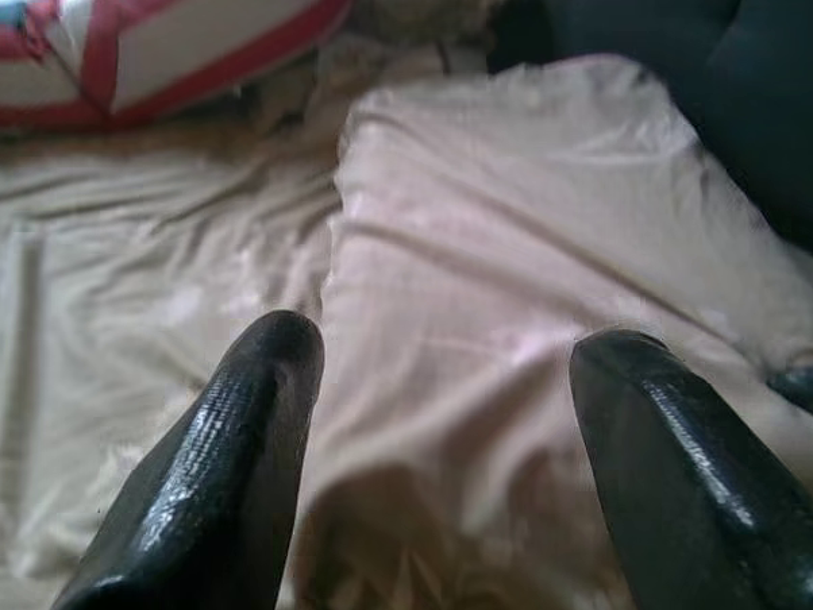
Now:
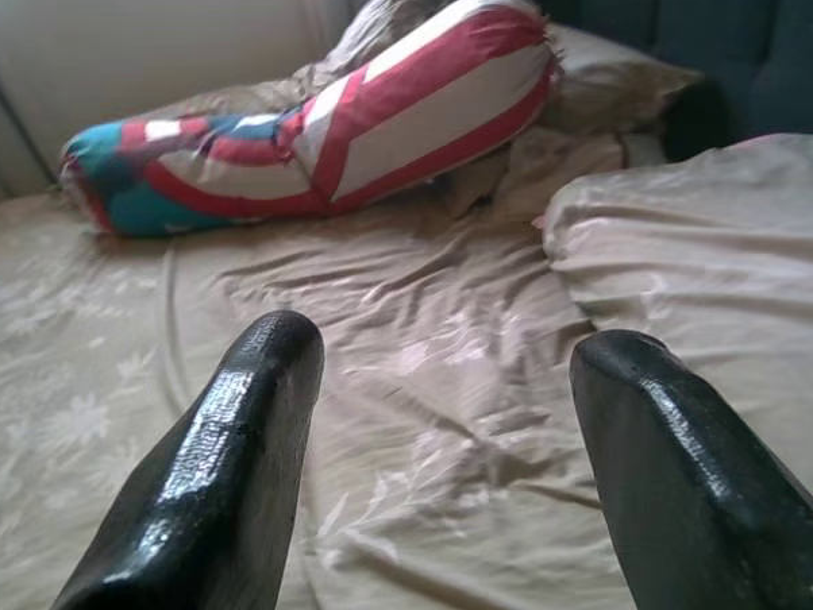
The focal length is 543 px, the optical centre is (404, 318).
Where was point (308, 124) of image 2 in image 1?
[65, 11]
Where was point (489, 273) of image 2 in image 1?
[286, 202]
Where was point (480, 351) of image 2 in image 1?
[257, 296]
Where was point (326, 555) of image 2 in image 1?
[20, 561]
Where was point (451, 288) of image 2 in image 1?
[241, 220]
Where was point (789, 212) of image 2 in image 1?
[578, 143]
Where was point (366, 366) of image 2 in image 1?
[125, 317]
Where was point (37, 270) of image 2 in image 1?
out of view
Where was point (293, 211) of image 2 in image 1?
[62, 123]
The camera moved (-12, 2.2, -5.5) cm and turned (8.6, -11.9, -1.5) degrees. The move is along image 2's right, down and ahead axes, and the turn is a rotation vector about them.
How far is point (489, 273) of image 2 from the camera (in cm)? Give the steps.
Same point in image 1: (286, 202)
Lens distortion: small
Corrected for the turn = (286, 202) rotated by (-8.6, 11.9, 1.5) degrees = (404, 286)
Parallax in x = 404 - 489 = -85 px
Pixels from centre = 404 - 404 = 0 px
Depth = (focal length × move right - pixels from centre × move ahead) / parallax = (543 × (-12) - 0 × (-5.5)) / (-85) = (-6516 - 0) / (-85) = -6516 / (-85) = 76.7 cm
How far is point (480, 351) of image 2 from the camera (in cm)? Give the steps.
Same point in image 1: (257, 296)
Lens distortion: small
Corrected for the turn = (257, 296) rotated by (-8.6, 11.9, 1.5) degrees = (373, 375)
Parallax in x = 373 - 480 = -107 px
Pixels from centre = 373 - 404 = -31 px
Depth = (focal length × move right - pixels from centre × move ahead) / parallax = (543 × (-12) - (-31) × (-5.5)) / (-107) = (-6516 - 170.5) / (-107) = -6686.5 / (-107) = 62.5 cm
